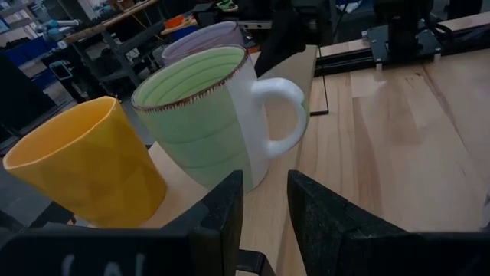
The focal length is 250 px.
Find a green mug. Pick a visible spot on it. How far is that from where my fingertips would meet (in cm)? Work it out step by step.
Where the fingertips would meet: at (269, 183), depth ≈ 11.0 cm
Green mug: at (207, 115), depth ≈ 14.6 cm
Forward = object depth − fingertip depth = 14.6 − 11.0 = 3.6 cm
Right of the fingertips ≈ -3.3 cm
Down from the fingertips ≈ -3.4 cm
Total distance = √(forward² + right² + down²) = √(3.6² + (-3.3)² + (-3.4)²) = 6.0 cm
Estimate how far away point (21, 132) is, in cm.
349.5
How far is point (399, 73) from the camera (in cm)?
52.0
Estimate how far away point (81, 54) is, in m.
3.385
